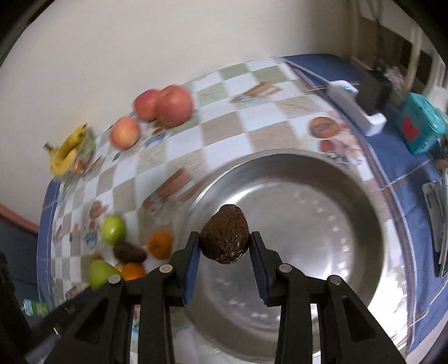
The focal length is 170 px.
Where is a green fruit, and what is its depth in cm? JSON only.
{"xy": [114, 228], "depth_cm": 21.9}
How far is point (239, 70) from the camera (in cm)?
31.6
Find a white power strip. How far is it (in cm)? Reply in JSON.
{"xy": [341, 91], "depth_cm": 20.0}
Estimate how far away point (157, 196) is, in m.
0.248
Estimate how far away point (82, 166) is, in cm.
37.0
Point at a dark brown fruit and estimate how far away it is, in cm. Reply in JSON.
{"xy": [224, 240], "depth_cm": 10.6}
